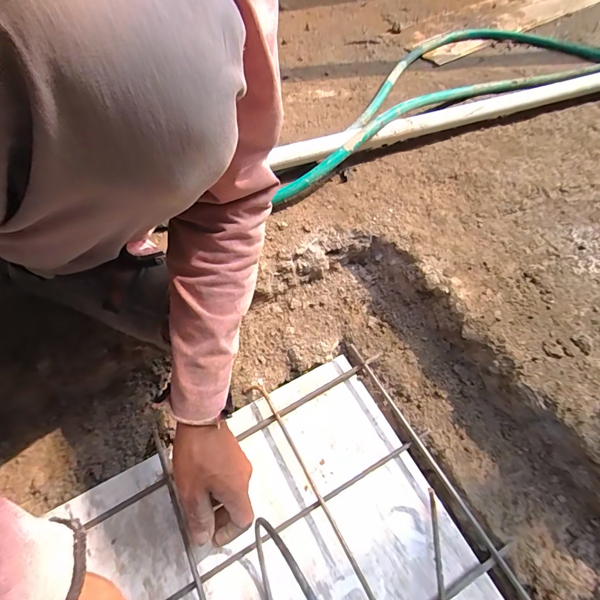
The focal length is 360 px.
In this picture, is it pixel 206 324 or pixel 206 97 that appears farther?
pixel 206 324

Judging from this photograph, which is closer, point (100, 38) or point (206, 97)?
point (100, 38)

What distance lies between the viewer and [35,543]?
27.2 cm

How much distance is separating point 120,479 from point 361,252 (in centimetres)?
42.3

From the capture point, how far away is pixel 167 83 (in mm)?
126

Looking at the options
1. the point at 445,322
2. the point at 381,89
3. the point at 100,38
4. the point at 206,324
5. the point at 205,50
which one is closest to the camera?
the point at 100,38

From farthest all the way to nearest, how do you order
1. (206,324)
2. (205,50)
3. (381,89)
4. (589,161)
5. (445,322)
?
(381,89), (589,161), (445,322), (206,324), (205,50)

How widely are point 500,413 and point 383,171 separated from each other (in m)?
0.40

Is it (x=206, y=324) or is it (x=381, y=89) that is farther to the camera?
(x=381, y=89)

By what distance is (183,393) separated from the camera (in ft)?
1.09

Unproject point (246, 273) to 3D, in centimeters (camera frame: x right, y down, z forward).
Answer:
(-5.2, -2.7, 35.0)

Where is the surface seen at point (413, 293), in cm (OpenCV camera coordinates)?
(16.2, -1.0, 49.9)

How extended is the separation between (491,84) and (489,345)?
62.9 centimetres

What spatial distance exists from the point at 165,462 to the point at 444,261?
1.413 feet

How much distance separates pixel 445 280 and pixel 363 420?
0.21 m

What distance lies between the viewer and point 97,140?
0.13 m

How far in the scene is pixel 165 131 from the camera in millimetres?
135

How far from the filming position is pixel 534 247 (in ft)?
1.58

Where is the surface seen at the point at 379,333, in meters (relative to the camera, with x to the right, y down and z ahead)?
(0.112, 0.046, 0.496)

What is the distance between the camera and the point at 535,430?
0.40m

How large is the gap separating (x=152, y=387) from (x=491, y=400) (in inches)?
17.18

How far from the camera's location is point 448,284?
462 mm

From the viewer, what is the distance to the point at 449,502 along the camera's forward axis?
1.335 feet
